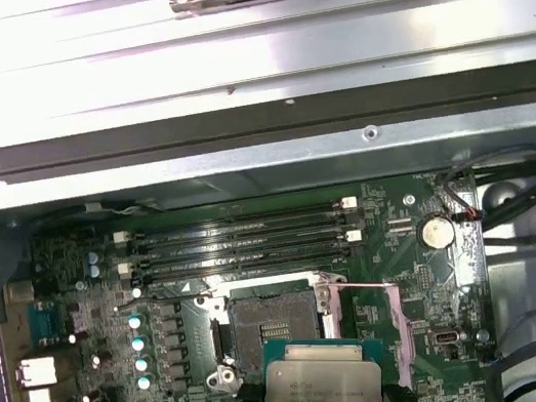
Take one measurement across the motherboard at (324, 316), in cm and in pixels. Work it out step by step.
Real size: about 30.6 cm
Opposite edges: (31, 332), (488, 308)
Size in the image = sqrt((488 - 31)^2 + (332 - 308)^2) = 458 px
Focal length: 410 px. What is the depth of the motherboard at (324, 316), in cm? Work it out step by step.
Depth = focal length * real size / size in the image = 410 * 30.6 / 458 = 27.4 cm
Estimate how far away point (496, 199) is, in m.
0.278
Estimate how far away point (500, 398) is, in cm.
26.1
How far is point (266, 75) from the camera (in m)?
0.296
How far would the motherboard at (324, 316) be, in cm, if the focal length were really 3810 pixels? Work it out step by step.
Depth = focal length * real size / size in the image = 3810 * 30.6 / 458 = 254.6 cm
